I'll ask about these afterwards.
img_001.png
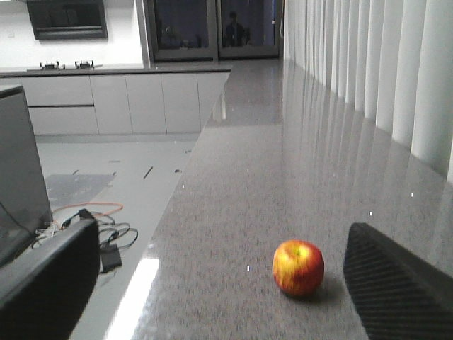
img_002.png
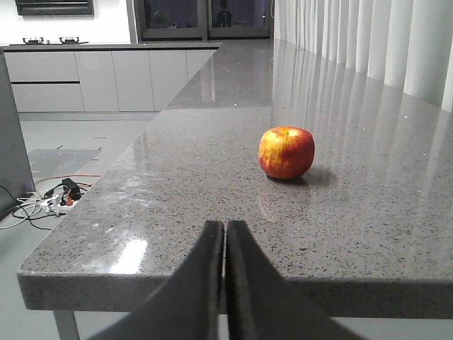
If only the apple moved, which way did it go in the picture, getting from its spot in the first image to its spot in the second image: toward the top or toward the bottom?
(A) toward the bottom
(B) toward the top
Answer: (B)
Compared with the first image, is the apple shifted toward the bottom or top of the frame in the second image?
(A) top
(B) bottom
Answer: (A)
